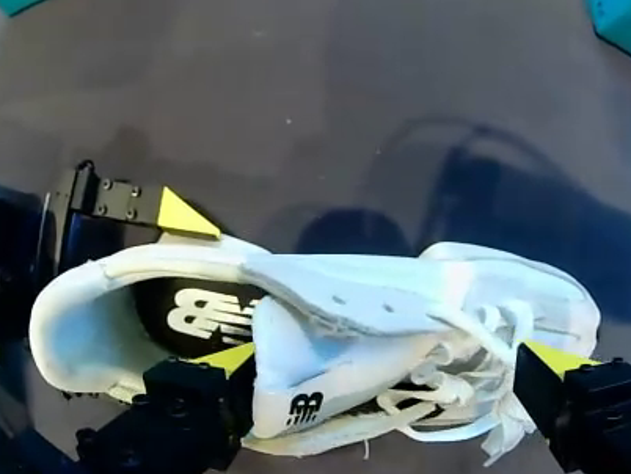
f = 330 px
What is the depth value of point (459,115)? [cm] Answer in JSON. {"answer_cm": 20.2}
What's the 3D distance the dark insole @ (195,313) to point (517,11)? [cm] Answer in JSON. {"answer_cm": 34.2}
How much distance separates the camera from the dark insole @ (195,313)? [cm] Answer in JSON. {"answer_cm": 16.1}
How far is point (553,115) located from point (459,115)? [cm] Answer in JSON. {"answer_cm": 9.0}
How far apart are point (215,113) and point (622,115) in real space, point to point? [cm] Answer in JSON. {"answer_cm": 36.0}
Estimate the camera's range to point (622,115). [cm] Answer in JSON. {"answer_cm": 19.8}
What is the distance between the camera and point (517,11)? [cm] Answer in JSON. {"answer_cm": 20.5}
